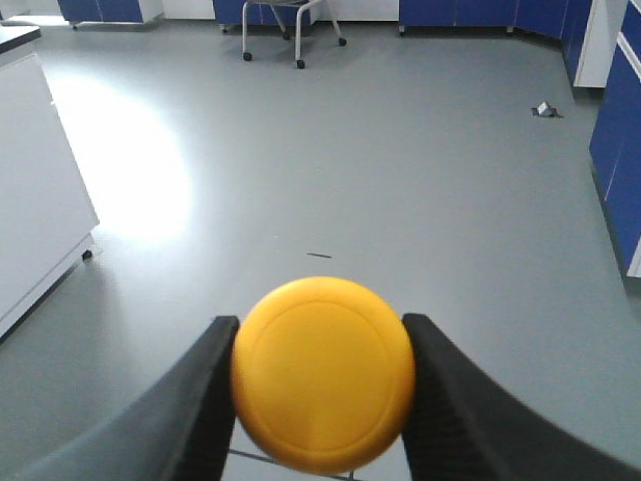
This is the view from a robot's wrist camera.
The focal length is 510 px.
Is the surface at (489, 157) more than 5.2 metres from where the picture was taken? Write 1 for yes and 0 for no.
0
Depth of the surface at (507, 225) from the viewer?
Approximately 1.85 metres.
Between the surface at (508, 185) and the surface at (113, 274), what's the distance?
Approximately 1.52 metres.
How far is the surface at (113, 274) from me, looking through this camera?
Approximately 1.77 metres.
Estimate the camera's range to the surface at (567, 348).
Approximately 1.40 metres.
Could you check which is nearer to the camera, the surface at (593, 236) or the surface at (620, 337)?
The surface at (620, 337).
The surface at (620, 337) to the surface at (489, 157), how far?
Approximately 1.04 metres.
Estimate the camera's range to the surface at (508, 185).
Approximately 2.05 metres.
